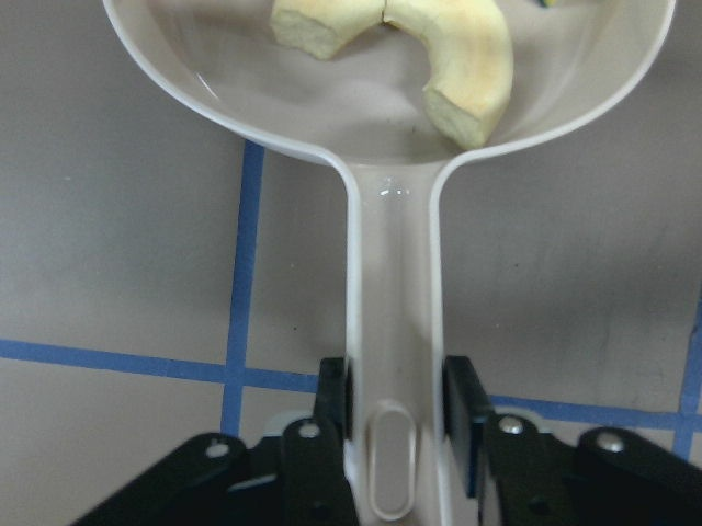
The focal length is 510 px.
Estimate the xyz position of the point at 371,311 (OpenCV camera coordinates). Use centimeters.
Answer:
(0.4, 1.6, 16.4)

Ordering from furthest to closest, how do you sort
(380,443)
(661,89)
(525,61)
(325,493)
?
1. (661,89)
2. (525,61)
3. (380,443)
4. (325,493)

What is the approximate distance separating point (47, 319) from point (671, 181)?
0.321m

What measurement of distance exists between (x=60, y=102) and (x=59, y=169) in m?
0.032

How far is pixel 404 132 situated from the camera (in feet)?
0.739

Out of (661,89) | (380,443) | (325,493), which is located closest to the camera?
(325,493)

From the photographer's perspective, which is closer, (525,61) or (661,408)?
(525,61)

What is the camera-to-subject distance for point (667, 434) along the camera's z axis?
0.876 feet

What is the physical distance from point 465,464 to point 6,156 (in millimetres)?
258

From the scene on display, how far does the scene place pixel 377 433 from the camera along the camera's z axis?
6.35 inches

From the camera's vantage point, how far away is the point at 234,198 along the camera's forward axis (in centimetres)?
25.5

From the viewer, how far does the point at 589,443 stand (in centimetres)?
10.4

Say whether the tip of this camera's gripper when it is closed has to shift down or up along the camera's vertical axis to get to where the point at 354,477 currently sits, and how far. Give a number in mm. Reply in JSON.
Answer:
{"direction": "down", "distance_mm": 27}

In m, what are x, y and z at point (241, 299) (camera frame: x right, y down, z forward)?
(-0.060, 0.019, 0.260)

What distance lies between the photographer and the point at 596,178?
25.4cm

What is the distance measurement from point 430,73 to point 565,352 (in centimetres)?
15.3

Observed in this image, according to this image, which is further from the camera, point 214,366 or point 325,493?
point 214,366

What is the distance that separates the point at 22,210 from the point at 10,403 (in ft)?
0.330

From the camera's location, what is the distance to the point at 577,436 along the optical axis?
267 millimetres

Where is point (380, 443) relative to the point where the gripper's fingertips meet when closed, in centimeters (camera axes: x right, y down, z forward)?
(-0.5, 1.9, 0.3)

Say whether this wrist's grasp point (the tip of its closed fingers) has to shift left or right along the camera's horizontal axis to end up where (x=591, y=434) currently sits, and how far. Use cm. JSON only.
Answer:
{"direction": "right", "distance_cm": 3.7}

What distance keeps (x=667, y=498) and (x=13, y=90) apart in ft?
0.990

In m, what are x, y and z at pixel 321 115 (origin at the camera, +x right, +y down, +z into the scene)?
(-0.017, -0.065, 0.226)

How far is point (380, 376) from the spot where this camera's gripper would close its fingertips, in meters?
0.006

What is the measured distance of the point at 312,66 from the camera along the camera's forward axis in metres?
0.225

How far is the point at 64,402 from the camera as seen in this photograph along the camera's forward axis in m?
0.265
